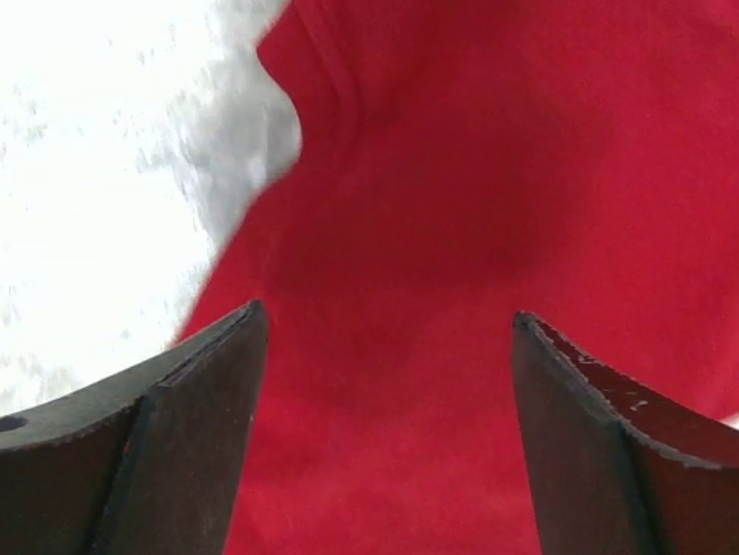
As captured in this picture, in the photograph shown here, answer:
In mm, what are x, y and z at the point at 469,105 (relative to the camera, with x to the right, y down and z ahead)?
(30, -52, 177)

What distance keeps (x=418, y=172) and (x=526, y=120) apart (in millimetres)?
37

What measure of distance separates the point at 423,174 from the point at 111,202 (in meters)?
0.097

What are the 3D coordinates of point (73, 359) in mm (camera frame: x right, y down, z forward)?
(-100, 28, 209)

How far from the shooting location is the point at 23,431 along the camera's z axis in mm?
76

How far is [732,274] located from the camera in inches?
8.62

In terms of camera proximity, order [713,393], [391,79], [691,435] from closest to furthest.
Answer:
[691,435], [391,79], [713,393]

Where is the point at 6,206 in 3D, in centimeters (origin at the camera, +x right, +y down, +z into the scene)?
(-10.9, -2.2, 18.4)

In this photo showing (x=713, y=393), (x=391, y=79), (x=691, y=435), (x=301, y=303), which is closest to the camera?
(x=691, y=435)

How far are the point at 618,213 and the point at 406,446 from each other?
11.3 cm

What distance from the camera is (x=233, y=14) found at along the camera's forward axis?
0.171 meters

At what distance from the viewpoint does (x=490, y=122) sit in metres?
0.179

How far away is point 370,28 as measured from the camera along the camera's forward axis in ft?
0.556

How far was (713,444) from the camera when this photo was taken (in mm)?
68

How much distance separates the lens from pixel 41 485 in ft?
0.211

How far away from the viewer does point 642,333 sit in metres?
0.220

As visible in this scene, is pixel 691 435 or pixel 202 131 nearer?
pixel 691 435

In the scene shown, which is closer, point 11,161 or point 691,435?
point 691,435

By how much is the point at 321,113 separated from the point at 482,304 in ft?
0.272

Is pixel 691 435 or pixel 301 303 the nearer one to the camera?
pixel 691 435

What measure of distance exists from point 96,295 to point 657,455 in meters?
0.184

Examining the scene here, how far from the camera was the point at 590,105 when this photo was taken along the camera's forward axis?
0.594 ft

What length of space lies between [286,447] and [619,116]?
0.162 metres
